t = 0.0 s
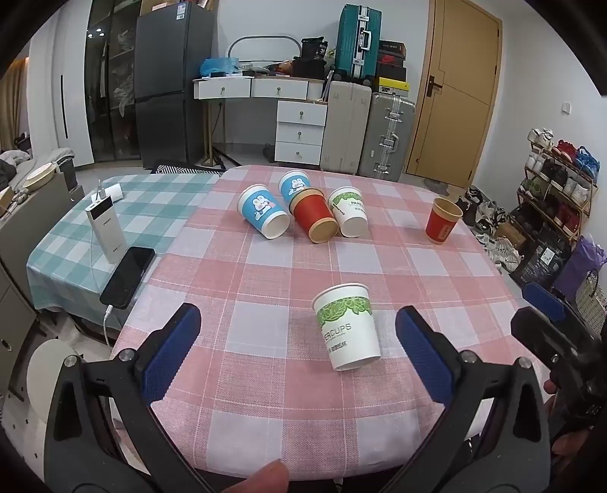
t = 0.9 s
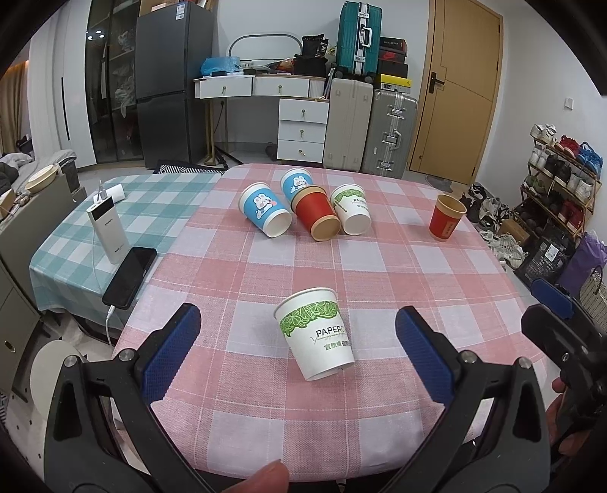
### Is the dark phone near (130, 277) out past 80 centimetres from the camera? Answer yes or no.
No

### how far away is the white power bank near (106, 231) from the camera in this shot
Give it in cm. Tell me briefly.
Maybe 39 centimetres.

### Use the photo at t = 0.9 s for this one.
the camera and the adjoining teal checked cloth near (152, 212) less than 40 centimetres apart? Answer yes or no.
No

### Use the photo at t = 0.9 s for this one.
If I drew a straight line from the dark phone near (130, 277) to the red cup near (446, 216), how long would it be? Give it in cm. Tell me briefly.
Around 68 centimetres.

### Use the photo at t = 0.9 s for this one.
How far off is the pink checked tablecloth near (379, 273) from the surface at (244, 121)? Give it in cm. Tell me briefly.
That's roughly 212 centimetres.

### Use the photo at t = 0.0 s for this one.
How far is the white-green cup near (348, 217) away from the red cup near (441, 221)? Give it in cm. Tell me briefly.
They're about 21 centimetres apart.

